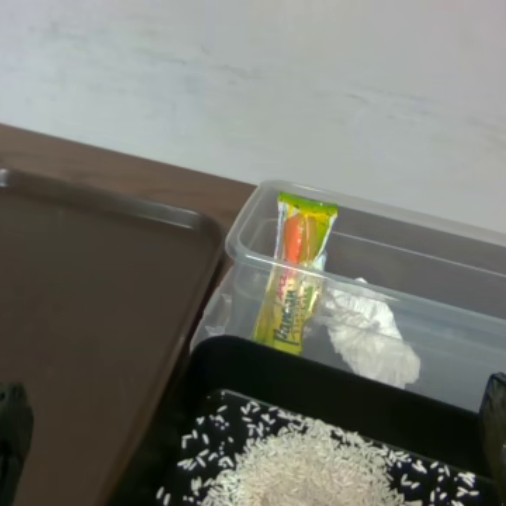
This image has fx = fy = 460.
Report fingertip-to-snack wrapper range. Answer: about 26.7cm
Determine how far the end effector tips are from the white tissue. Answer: about 25.3cm
